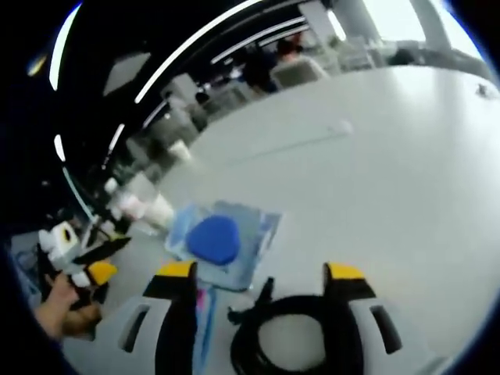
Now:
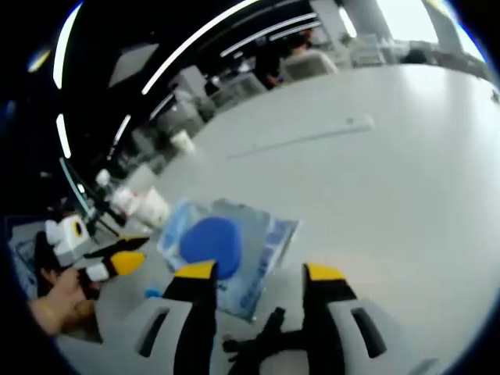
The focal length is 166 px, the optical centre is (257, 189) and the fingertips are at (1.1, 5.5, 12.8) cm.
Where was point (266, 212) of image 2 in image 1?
[259, 209]
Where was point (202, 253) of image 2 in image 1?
[206, 246]
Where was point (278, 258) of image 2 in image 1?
[267, 242]
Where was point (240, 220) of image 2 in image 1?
[237, 217]
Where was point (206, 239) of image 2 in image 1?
[210, 234]
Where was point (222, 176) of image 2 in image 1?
[220, 182]
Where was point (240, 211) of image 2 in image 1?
[238, 209]
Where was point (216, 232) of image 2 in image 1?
[218, 228]
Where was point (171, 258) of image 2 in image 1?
[179, 253]
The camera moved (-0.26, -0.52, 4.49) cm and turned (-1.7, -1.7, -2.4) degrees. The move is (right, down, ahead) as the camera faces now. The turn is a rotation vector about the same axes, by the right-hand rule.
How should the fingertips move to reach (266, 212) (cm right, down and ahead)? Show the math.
In image 1: (259, 209)
Lens distortion: small
With the camera's turn undone = (259, 209) rotated by (1.7, 1.7, 2.4) degrees = (263, 204)
Disparity in y = 204 − 212 = -8 px, too small to triangulate
Estimated depth ≈ 18.0 cm
Right of the camera = (x − centre x) × depth / focal length = (266 − 257) × 18.0 / 166 = 1.0 cm
Down from the camera = (y − centre y) × depth / focal length = (212 − 189) × 18.0 / 166 = 2.5 cm
Offset = (right, down, depth) − fingertips = (1.0, 2.5, 18.0) − (1.1, 5.5, 12.8) = (-0.1, -3.0, 5.2) cm
Would the fingertips close on that exact spot? no
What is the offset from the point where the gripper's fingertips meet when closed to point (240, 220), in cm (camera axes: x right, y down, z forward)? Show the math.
In image 1: (237, 217)
Lens distortion: small
With the camera's turn undone = (237, 217) rotated by (1.7, 1.7, 2.4) degrees = (241, 211)
Disparity in y = 211 − 220 = -9 px, too small to triangulate
Estimated depth ≈ 18.9 cm
Right of the camera = (x − centre x) × depth / focal length = (240 − 257) × 18.9 / 166 = -1.9 cm
Down from the camera = (y − centre y) × depth / focal length = (220 − 189) × 18.9 / 166 = 3.5 cm
Offset = (right, down, depth) − fingertips = (-1.9, 3.5, 18.9) − (1.1, 5.5, 12.8) = (-3.0, -2.0, 6.1) cm
Would the fingertips close on that exact spot? no
